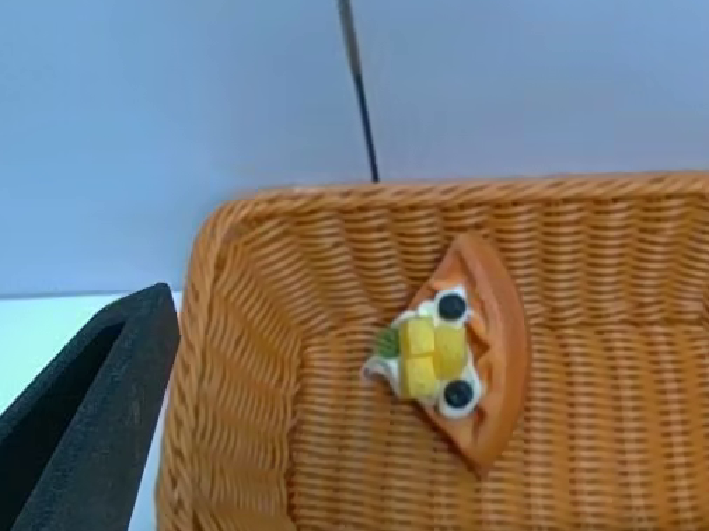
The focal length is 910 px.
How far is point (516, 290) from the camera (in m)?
0.435
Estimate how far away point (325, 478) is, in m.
0.460
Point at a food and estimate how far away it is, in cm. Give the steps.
Location: (450, 355)
Endpoints: (425, 412), (518, 296)
Span in the image = √((518 - 425)² + (412 - 296)²) = 149 px
Real span ≈ 7.0 cm
Distance = focal length × real span / span in the image = 910 × 7.0 / 149 = 42.8 cm
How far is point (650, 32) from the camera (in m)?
0.375
